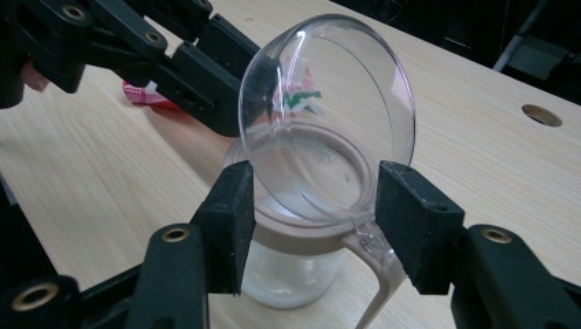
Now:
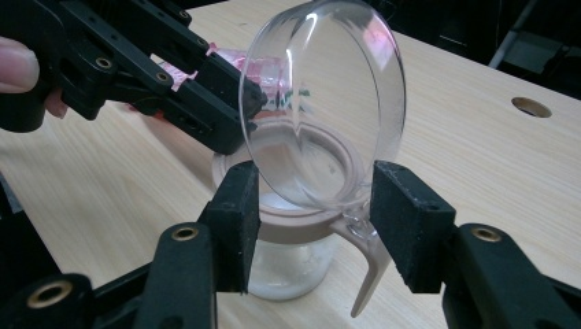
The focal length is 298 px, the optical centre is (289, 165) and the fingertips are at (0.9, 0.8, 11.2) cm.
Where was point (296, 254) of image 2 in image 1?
[302, 264]
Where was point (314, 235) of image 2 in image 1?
[322, 247]
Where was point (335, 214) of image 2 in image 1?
[347, 229]
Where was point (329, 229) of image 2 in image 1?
[340, 243]
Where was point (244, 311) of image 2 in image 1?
[245, 318]
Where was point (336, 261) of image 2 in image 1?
[343, 270]
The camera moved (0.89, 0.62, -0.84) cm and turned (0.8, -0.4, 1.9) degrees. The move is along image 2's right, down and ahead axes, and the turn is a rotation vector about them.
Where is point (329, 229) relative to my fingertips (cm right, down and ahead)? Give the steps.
In image 1: (340, 243)
Lens distortion: small
With the camera's turn undone = (340, 243) rotated by (-0.8, 0.4, -1.9) degrees = (345, 246)
Shift in y = 246 - 229 = 17 px
Pixels from centre = 246 - 165 = 81 px
Depth = (focal length · move down - pixels from centre · move ahead) / shift = (298 · 0.62 - 81 · (-0.84)) / 17 = (184.76 - (-68.04)) / 17 = 252.8 / 17 = 14.9 cm
Right of the camera = (x - centre x) · depth / focal length = (329 - 289) · 14.9 / 298 = 2.0 cm
Down from the camera = (y - centre y) · depth / focal length = (229 - 165) · 14.9 / 298 = 3.2 cm
Offset = (right, down, depth) - fingertips = (2.0, 3.2, 14.9) - (0.9, 0.8, 11.2) = (1.1, 2.4, 3.7) cm
Would closing now pinch that exact spot? no
